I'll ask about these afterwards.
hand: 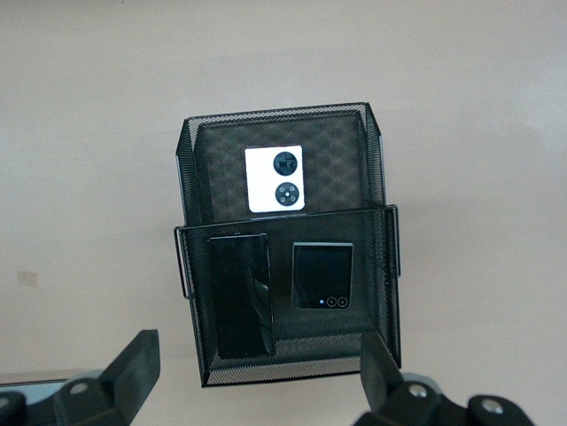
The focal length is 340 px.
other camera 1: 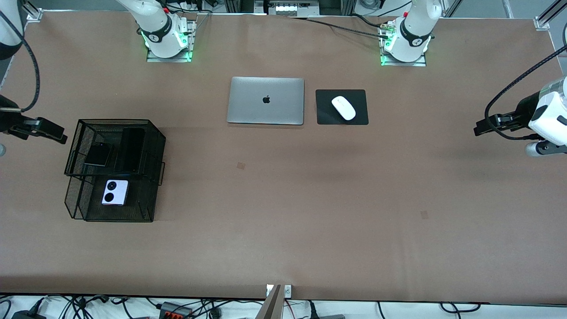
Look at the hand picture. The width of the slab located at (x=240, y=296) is 6.8cm.
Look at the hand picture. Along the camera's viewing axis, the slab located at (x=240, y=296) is 41.6cm out.
